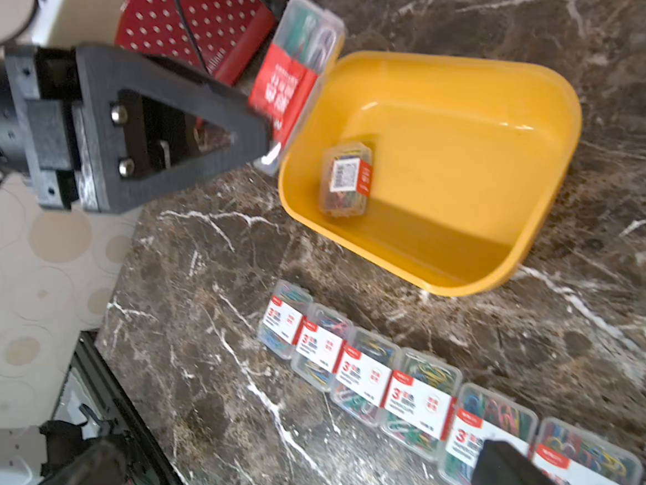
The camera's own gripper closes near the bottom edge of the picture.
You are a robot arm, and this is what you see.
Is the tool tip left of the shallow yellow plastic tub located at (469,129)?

yep

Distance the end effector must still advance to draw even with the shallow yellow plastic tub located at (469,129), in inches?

Still 11.3in.

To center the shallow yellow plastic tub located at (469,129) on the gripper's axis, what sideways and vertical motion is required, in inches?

You'd move 5.9in right and 1.1in up.

